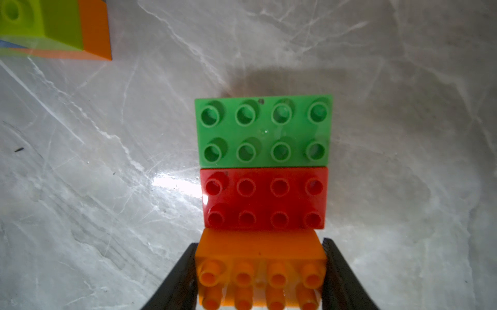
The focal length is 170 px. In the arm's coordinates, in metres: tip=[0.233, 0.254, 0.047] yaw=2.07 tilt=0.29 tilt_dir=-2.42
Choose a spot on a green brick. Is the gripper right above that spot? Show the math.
Green brick: at (263, 131)
Spot straight below the gripper: (248, 253)
Gap right in the image: about 0.006 m
Gap up in the image: about 0.062 m
Image right, in the arm's axes = (cos(yaw), sin(yaw)) = (cos(2.07), sin(2.07)) = (-0.479, 0.878)
Image up, in the arm's axes = (-sin(yaw), cos(yaw)) = (-0.878, -0.479)
Move = gap right * image right + gap up * image up = 0.006 * (-0.479, 0.878) + 0.062 * (-0.878, -0.479) = (-0.057, -0.024) m
New position = tip + move = (0.233, 0.254) + (-0.057, -0.024) = (0.176, 0.230) m
Length of the move = sqrt((-0.057)^2 + (-0.024)^2) = 0.062 m
Lined up (within 0.02 m)? 0.062 >= 0.02, so no
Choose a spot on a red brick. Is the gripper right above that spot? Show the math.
Red brick: at (264, 198)
Spot straight below the gripper: (248, 253)
Gap right in the image: about 0.008 m
Gap up in the image: about 0.031 m
Image right, in the arm's axes = (cos(yaw), sin(yaw)) = (cos(2.07), sin(2.07)) = (-0.479, 0.878)
Image up, in the arm's axes = (-sin(yaw), cos(yaw)) = (-0.878, -0.479)
Move = gap right * image right + gap up * image up = 0.008 * (-0.479, 0.878) + 0.031 * (-0.878, -0.479) = (-0.031, -0.008) m
New position = tip + move = (0.233, 0.254) + (-0.031, -0.008) = (0.202, 0.246) m
Length of the move = sqrt((-0.031)^2 + (-0.008)^2) = 0.032 m
Lined up (within 0.02 m)? 0.032 >= 0.02, so no
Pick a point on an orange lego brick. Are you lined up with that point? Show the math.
Orange lego brick: at (258, 249)
Spot straight below the gripper: (248, 253)
Gap right in the image: about 0.005 m
Gap up in the image: about 0.009 m
Image right, in the arm's axes = (cos(yaw), sin(yaw)) = (cos(2.07), sin(2.07)) = (-0.479, 0.878)
Image up, in the arm's axes = (-sin(yaw), cos(yaw)) = (-0.878, -0.479)
Move = gap right * image right + gap up * image up = 0.005 * (-0.479, 0.878) + 0.009 * (-0.878, -0.479) = (-0.010, 0.000) m
New position = tip + move = (0.233, 0.254) + (-0.010, 0.000) = (0.223, 0.254) m
Length of the move = sqrt((-0.010)^2 + 0.000^2) = 0.010 m
Lined up (within 0.02 m)? 0.010 < 0.02, so yes
